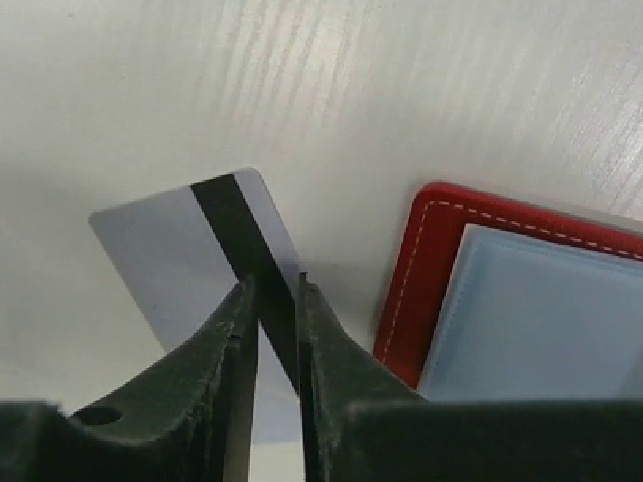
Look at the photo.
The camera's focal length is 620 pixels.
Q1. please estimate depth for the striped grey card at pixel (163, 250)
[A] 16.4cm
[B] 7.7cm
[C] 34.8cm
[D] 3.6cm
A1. A

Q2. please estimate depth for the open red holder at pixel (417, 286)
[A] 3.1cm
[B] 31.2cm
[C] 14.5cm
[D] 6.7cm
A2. C

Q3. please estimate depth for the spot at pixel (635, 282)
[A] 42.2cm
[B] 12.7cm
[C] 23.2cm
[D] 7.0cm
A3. B

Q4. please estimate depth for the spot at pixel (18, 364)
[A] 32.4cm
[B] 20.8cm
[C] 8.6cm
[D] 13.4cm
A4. B

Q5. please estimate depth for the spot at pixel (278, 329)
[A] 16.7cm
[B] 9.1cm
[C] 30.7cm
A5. A

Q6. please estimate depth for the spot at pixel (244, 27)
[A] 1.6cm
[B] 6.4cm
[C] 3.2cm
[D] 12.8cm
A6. D

